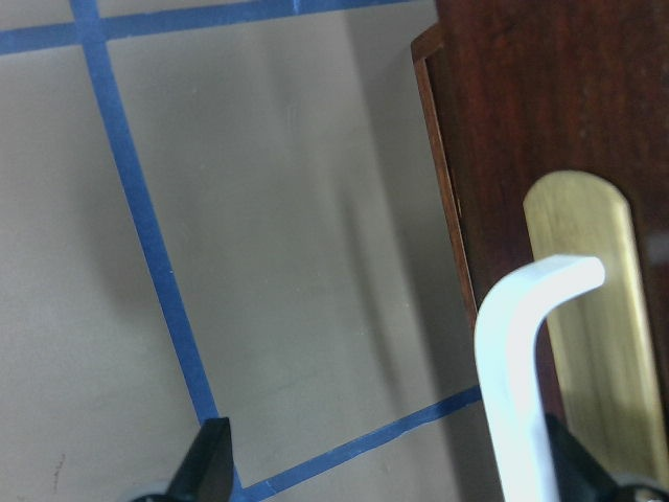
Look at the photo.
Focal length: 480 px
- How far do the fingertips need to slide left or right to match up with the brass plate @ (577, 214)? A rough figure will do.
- 2 inches to the right.
